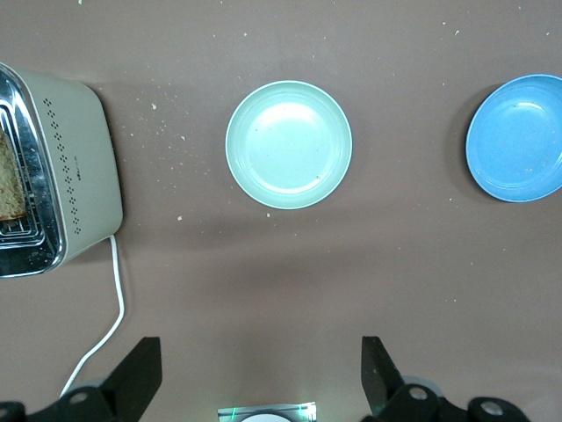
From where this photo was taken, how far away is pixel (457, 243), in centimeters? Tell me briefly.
Pixel (457, 243) lies at roughly 59.8 cm from the camera.

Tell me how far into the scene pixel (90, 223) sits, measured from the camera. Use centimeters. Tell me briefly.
Relative to the camera, pixel (90, 223) sits at a depth of 46.2 cm.

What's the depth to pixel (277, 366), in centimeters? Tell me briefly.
Pixel (277, 366) is at a depth of 65.3 cm.

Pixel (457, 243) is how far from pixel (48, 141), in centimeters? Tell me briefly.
The 3D distance between pixel (48, 141) and pixel (457, 243) comes to 62.9 cm.

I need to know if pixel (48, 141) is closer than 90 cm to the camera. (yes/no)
yes

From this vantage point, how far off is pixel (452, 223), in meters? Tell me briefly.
Pixel (452, 223) is at a depth of 0.589 m.

